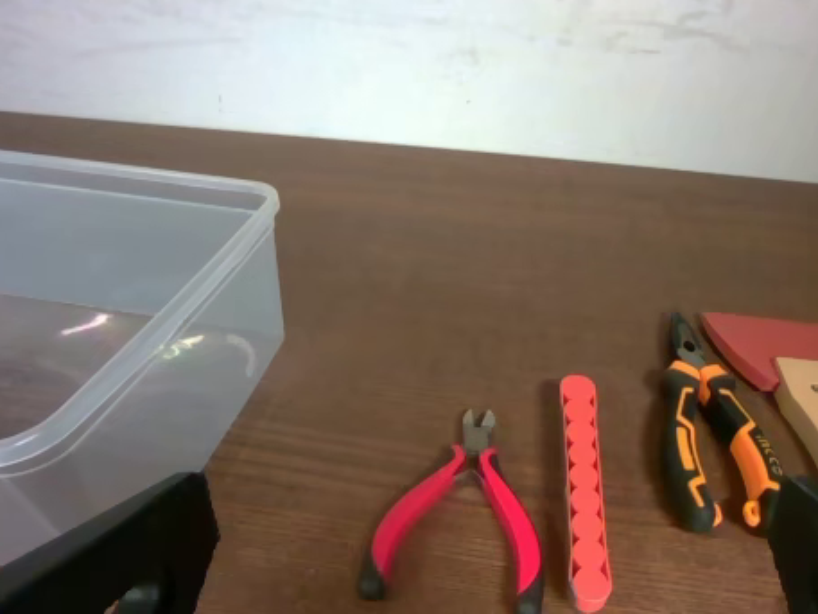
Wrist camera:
Does the wooden-handled scraper seen at 791,356 lie on the left-hand or right-hand side of the gripper? Tell me briefly. Right for the wooden-handled scraper seen at 791,356.
Looking down the gripper's axis, how far ahead of the tips is the wooden-handled scraper seen at 791,356? Tell me briefly. 23.8 centimetres more.
